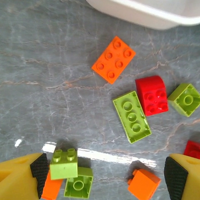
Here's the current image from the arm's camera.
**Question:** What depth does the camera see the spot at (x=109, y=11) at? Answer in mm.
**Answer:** It's roughly 183 mm from the lens.

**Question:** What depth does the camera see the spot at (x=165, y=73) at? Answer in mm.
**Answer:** It's roughly 223 mm from the lens.

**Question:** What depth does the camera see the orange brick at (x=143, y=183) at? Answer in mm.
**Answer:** It's roughly 215 mm from the lens.

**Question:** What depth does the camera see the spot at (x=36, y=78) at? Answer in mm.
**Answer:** It's roughly 202 mm from the lens.

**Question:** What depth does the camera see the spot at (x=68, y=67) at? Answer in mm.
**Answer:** It's roughly 205 mm from the lens.

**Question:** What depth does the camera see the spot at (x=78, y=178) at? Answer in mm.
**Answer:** It's roughly 205 mm from the lens.

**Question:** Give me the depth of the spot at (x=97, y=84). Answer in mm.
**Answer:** The camera is 213 mm from the spot at (x=97, y=84).

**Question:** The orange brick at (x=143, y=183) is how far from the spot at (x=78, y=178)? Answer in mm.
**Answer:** Approximately 88 mm.

